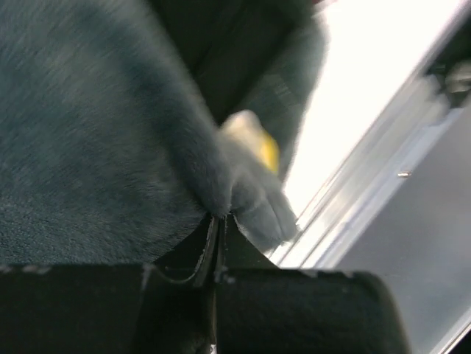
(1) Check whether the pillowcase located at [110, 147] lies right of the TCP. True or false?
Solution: False
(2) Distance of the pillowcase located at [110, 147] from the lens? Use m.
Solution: 0.153 m
